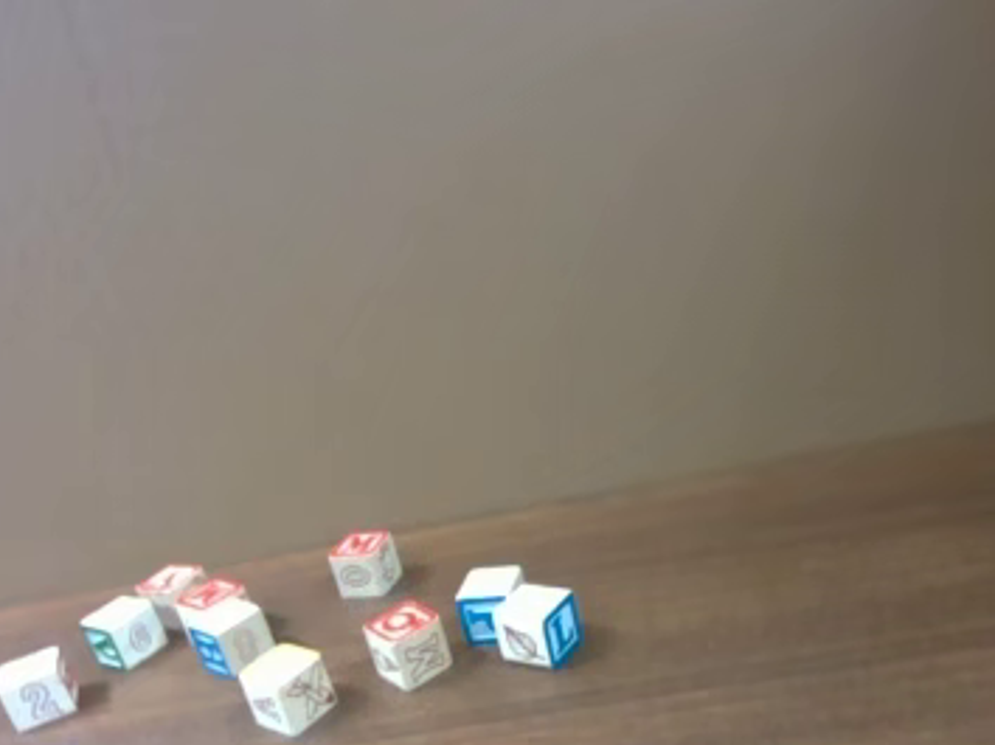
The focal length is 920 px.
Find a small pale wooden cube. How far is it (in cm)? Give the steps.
Position in the image: (290, 692)
Endpoints: (268, 650), (306, 725)
Apparent size = √((306 − 268)² + (725 − 650)²) = 84 px
Real size ≈ 4.2 cm
Depth = focal length × real size ÷ apparent size = 920 × 4.2 ÷ 84 = 46.0 cm
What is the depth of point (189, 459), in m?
0.607
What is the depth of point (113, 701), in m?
0.498
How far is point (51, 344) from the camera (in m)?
0.569
